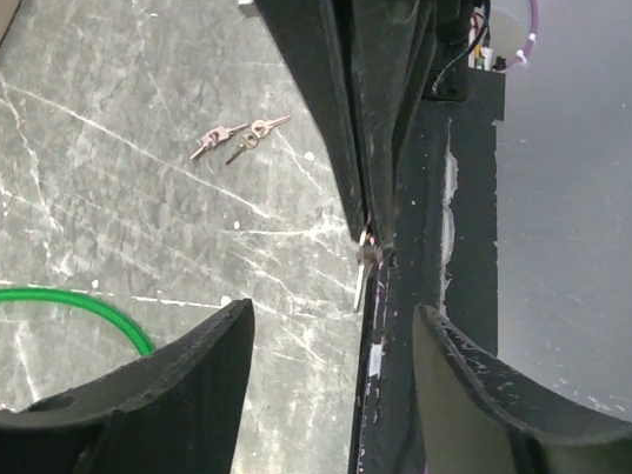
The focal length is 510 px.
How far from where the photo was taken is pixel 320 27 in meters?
0.132

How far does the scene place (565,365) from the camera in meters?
0.451

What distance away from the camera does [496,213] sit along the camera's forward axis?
509 millimetres

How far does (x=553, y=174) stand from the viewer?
0.526 meters

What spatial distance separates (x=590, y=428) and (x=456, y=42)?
23.02 inches

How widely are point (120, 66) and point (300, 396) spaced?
414 millimetres

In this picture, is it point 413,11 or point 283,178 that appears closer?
point 413,11

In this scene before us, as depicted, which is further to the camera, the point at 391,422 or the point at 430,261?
the point at 430,261

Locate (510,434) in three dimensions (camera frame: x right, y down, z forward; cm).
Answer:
(2.3, 2.4, 5.8)

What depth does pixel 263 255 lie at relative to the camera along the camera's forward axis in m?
0.501

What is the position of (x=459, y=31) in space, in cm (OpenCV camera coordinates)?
(16.3, -23.2, 56.9)

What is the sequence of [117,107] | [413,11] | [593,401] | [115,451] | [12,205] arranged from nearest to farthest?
[115,451], [413,11], [593,401], [12,205], [117,107]

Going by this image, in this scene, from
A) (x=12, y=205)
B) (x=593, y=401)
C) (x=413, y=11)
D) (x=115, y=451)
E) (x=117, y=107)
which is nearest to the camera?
(x=115, y=451)

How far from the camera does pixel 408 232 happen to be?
506mm

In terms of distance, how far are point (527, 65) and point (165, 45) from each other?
41.9 cm

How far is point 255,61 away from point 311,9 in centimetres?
48.5

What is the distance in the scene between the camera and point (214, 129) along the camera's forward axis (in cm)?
55.2

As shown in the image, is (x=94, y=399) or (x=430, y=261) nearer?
(x=94, y=399)

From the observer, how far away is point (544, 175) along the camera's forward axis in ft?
1.725

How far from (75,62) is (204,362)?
59.0 cm

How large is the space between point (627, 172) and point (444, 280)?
24.7 cm

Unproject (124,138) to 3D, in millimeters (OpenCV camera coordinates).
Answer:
(-200, -104, 554)

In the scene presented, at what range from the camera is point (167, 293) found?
488 mm
